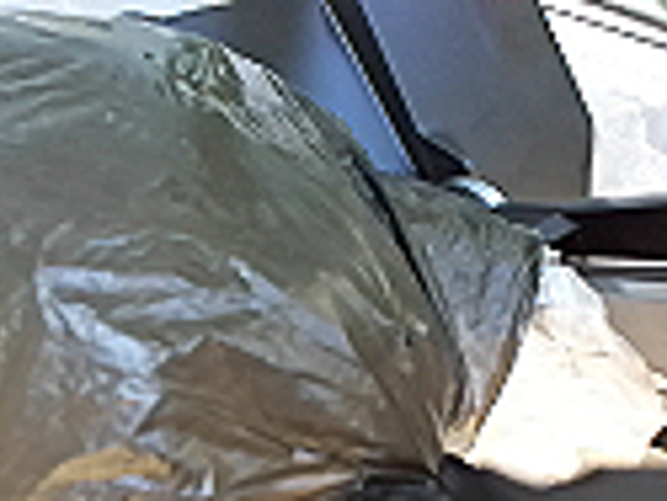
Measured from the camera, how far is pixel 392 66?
0.51 meters

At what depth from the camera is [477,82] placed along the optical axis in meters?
0.54

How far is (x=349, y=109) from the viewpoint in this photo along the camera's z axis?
513mm

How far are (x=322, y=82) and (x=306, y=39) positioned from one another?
50mm

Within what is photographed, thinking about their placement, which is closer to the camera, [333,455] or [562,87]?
[333,455]

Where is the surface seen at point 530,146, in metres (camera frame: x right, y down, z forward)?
(0.225, -0.119, 0.555)

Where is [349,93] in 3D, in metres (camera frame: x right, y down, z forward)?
(0.017, -0.168, 0.517)

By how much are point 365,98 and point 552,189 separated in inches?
9.43

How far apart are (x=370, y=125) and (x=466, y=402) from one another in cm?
41.8

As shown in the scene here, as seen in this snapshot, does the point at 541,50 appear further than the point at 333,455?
Yes

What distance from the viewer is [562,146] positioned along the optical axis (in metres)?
0.57

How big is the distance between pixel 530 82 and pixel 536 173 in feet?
0.35

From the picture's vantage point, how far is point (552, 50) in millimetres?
575

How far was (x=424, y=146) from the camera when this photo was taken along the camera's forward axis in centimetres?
50.7

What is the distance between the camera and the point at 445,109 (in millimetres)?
520

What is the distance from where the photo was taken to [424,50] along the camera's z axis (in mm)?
519

